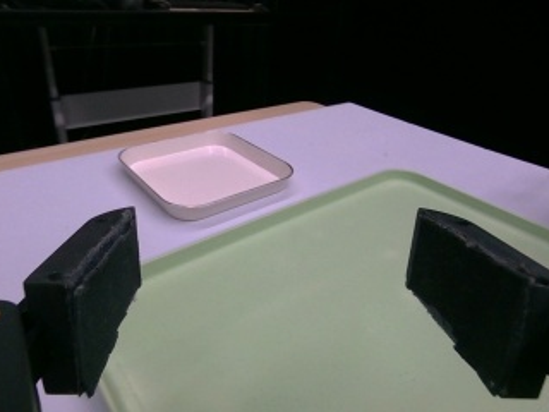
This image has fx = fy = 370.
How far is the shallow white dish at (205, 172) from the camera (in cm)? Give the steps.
Actual size ~ 15.7 cm
Edge pixels: (142, 187), (282, 159)
Size in pixels = sqrt((282 - 142)**2 + (187 - 159)**2) = 143 px
Depth = focal length * actual size / size in pixels = 370 * 15.7 / 143 = 40.6 cm
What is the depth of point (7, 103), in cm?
134.5
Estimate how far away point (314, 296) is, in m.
0.264
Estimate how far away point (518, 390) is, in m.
0.072
